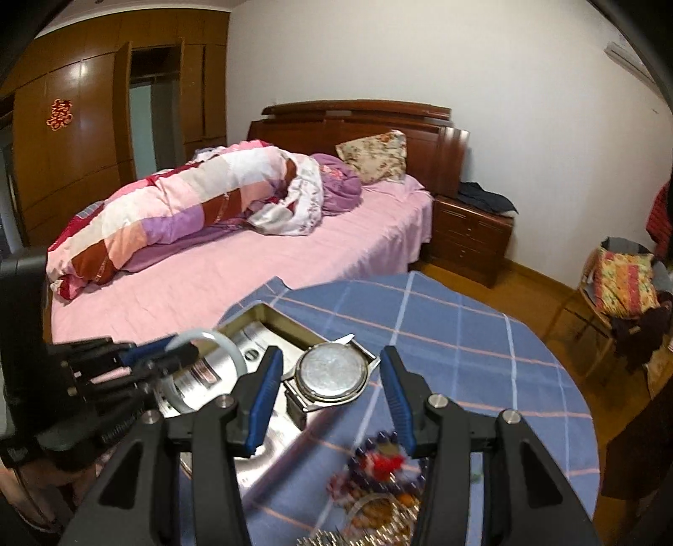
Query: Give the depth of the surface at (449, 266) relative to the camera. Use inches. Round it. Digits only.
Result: 62
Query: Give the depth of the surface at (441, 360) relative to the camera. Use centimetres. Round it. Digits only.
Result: 31
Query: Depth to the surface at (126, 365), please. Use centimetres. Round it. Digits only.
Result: 14
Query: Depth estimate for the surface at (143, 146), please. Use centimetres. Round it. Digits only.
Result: 237
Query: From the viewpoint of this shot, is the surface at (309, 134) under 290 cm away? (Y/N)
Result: Y
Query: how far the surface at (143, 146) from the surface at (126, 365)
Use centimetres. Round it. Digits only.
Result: 373
